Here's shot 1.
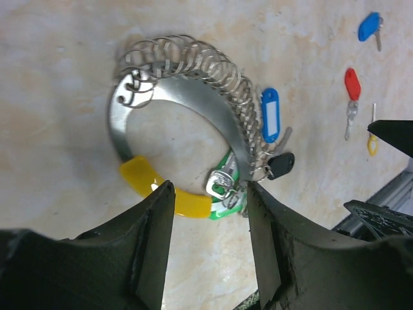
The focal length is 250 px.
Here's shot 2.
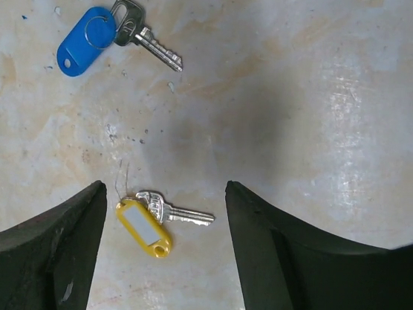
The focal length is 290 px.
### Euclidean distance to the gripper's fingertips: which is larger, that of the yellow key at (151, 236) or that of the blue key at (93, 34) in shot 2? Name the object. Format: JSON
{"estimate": "blue key"}

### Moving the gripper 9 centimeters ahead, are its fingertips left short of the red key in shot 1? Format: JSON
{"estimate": true}

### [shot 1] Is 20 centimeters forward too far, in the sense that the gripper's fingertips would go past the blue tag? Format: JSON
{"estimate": true}

